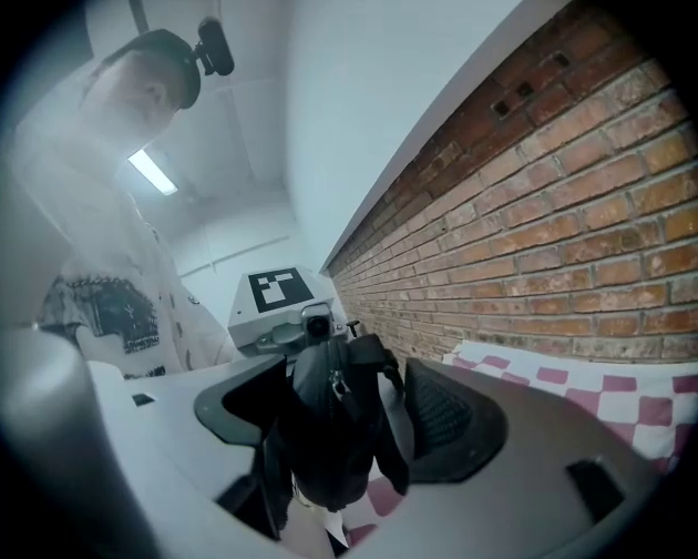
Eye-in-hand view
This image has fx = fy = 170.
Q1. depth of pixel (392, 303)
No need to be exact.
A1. Somewhere near 104 cm.

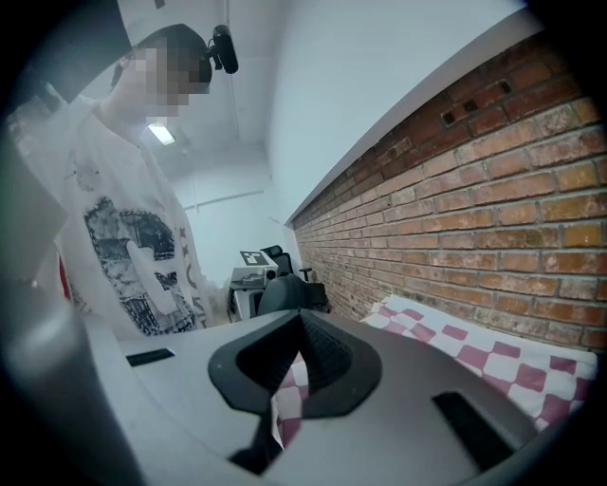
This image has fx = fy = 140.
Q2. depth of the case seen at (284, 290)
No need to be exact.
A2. Somewhere near 13 cm.

